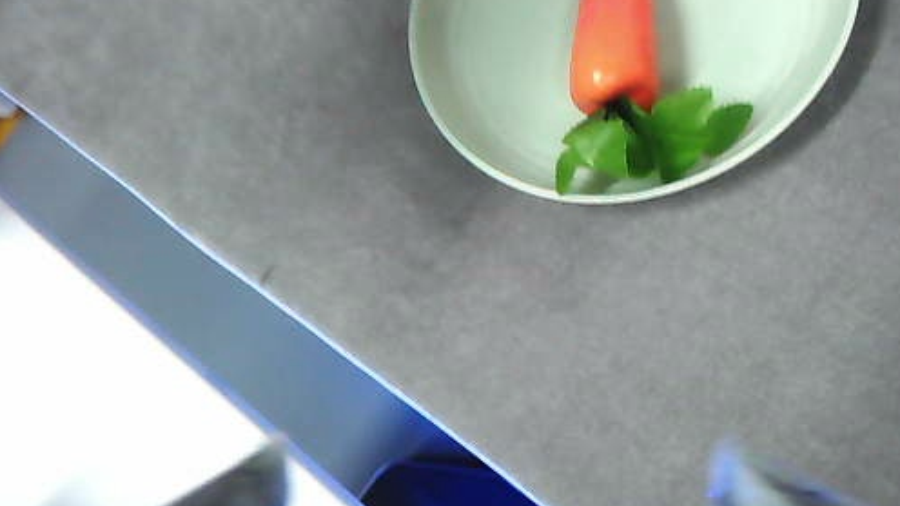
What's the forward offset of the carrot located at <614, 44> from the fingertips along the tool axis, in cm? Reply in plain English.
24.2 centimeters along the approach axis.
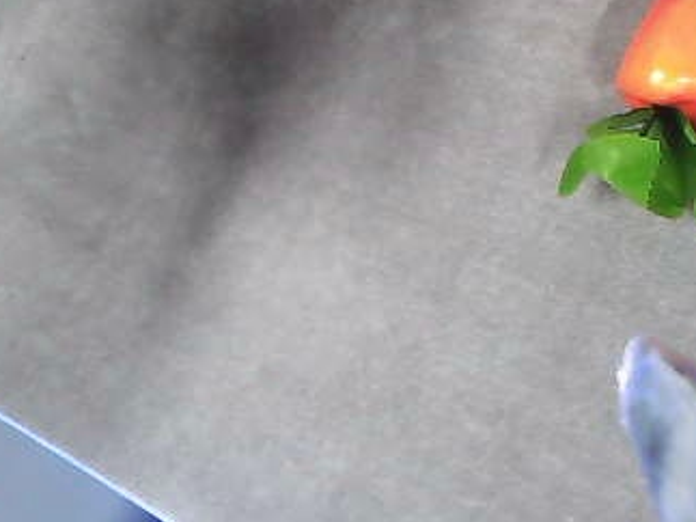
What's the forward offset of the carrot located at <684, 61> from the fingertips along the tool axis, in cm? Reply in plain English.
20.1 centimeters along the approach axis.
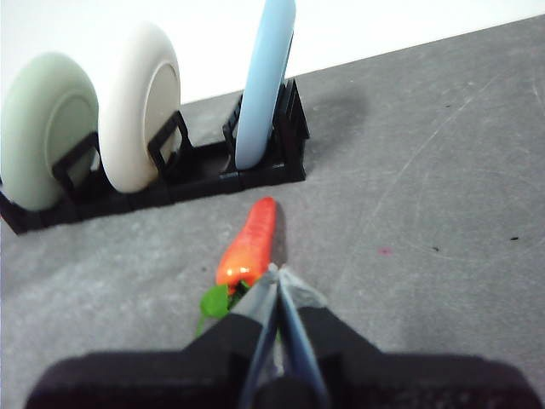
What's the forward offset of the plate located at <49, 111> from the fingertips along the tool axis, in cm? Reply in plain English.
32.3 centimeters along the approach axis.
